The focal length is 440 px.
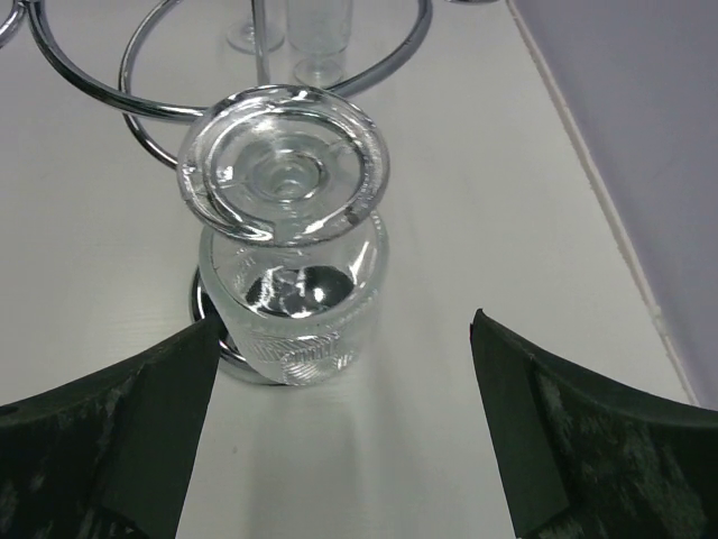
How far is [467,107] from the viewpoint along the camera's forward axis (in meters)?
0.508

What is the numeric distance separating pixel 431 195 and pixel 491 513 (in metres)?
0.275

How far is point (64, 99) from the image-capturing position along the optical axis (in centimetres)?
45.3

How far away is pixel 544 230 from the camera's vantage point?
423 mm

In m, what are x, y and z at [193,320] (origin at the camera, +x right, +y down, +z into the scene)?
(-0.128, 0.037, 0.334)

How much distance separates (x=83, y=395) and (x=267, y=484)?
23.3 cm

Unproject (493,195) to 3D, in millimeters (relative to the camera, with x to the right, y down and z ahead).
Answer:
(131, -76, 440)

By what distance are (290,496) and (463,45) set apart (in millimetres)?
559

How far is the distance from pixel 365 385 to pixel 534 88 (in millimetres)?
430

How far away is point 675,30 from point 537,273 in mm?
237

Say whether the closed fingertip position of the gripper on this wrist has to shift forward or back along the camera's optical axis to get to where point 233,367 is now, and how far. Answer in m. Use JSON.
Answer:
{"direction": "forward", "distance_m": 0.163}

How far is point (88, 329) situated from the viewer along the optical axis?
33.0cm

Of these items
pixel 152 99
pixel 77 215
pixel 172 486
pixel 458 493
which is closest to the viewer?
pixel 172 486

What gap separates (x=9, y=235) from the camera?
36.5 centimetres

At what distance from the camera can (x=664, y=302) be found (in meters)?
0.389

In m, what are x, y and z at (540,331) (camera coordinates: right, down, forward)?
(0.149, 0.050, 0.366)

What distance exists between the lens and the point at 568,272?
0.400 meters

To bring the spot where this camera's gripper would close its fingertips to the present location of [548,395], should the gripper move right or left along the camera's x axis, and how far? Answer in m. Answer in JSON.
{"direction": "right", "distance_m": 0.044}

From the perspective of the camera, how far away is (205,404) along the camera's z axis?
13.7 centimetres

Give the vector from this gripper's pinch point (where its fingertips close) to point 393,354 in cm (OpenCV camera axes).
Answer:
(3.0, 4.4, 19.5)

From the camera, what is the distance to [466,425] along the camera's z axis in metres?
0.321

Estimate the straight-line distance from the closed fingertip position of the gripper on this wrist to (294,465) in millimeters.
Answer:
188

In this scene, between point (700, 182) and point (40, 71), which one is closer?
point (700, 182)

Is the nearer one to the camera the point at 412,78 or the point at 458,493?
the point at 458,493

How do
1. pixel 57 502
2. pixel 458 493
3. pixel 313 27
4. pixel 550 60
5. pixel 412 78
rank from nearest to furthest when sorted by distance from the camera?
1. pixel 57 502
2. pixel 458 493
3. pixel 313 27
4. pixel 412 78
5. pixel 550 60

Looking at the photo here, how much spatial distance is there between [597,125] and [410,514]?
44.2 cm

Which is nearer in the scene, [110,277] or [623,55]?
[110,277]
